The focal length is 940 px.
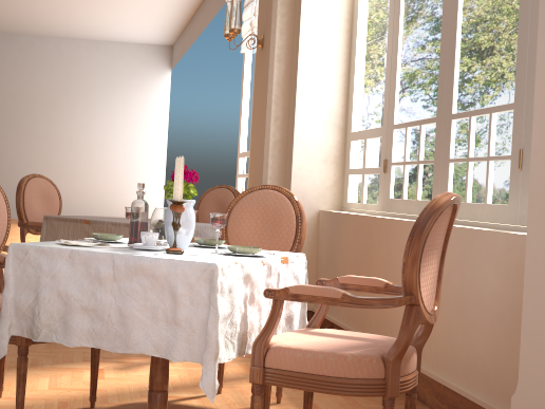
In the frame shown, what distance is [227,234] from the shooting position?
4.16 meters

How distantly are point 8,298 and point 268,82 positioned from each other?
3564mm

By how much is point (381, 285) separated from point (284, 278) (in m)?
0.34

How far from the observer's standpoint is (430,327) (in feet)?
10.1

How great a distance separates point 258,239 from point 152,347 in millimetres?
1307

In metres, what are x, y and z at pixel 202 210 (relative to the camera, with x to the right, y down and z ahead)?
(-0.49, 0.04, 6.56)

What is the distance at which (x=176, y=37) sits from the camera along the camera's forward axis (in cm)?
1934

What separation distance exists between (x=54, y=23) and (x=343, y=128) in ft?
43.8

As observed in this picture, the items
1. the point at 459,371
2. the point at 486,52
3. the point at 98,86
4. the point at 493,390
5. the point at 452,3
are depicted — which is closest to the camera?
the point at 493,390

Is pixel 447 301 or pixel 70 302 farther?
pixel 447 301

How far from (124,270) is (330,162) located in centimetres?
345

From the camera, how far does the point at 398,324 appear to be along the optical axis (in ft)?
15.1

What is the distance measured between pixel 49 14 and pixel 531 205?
15896 mm

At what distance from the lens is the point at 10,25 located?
61.7ft

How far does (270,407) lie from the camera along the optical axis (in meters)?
3.95

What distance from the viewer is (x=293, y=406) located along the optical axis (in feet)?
13.1

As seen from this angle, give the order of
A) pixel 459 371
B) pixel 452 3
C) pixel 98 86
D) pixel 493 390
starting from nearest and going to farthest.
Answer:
pixel 493 390 → pixel 459 371 → pixel 452 3 → pixel 98 86

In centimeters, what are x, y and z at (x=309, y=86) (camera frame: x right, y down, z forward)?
(24, -78, 617)

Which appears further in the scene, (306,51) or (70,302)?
(306,51)

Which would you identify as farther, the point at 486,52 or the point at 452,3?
the point at 452,3

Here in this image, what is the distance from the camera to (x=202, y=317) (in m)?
2.80

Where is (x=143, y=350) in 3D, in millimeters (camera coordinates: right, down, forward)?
(-398, 448, 2868)

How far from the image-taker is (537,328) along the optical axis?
2.53 metres
